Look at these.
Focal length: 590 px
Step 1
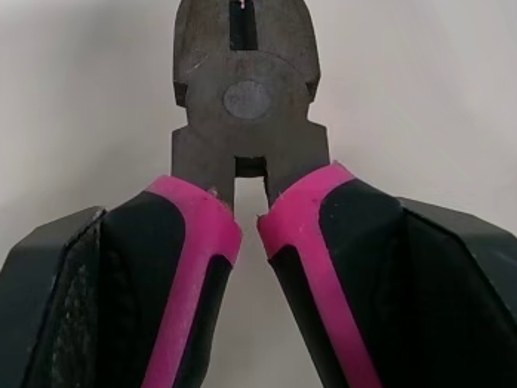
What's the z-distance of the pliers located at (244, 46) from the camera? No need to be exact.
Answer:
about 10 cm
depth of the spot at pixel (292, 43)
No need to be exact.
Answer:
about 10 cm
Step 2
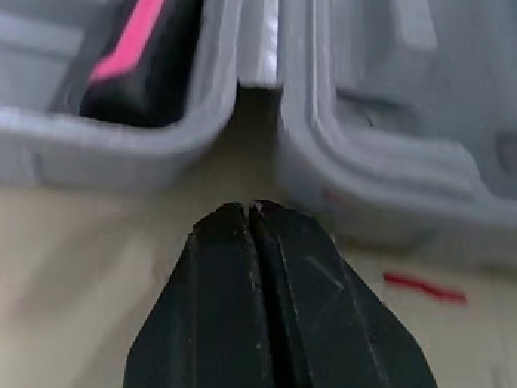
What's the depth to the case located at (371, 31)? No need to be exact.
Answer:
about 12 cm
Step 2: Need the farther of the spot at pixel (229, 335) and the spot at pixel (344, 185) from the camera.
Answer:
the spot at pixel (344, 185)
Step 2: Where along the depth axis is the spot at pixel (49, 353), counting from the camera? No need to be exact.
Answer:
about 9 cm
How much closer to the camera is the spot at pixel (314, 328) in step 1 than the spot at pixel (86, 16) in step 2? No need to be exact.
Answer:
3 cm
